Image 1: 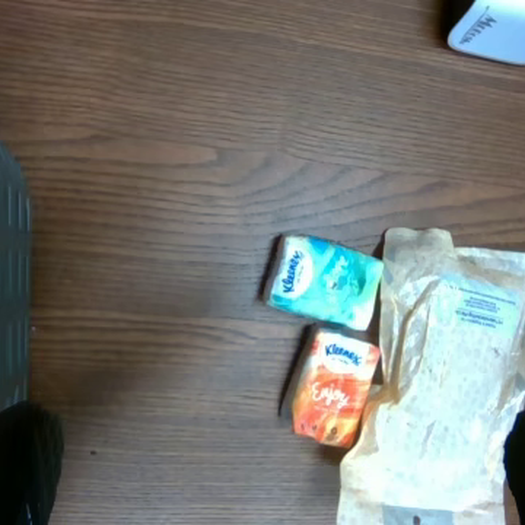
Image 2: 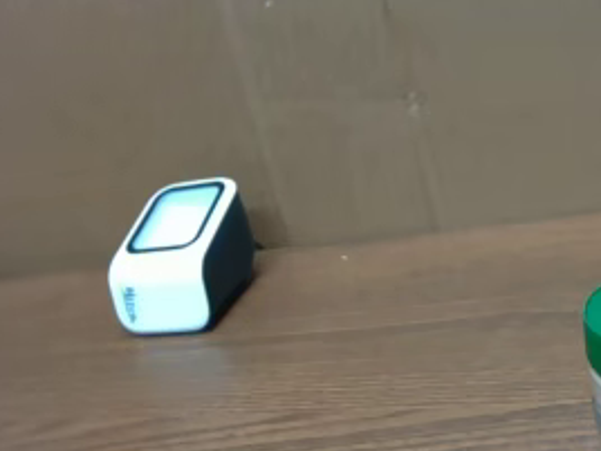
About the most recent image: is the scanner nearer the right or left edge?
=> Left
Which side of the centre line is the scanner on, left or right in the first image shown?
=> Right
